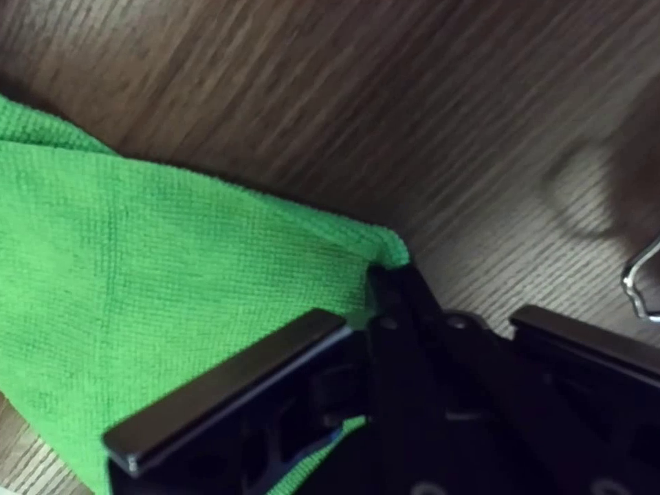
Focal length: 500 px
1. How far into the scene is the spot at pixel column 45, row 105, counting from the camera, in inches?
5.7 inches
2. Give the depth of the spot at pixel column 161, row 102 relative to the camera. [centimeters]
14.3 centimeters
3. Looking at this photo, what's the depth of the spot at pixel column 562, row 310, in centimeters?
17.8 centimeters
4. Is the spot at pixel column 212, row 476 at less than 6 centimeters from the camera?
Nope
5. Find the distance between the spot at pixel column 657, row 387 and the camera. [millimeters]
103 millimeters
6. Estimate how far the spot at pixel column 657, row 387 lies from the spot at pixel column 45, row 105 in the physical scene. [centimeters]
16.8 centimeters
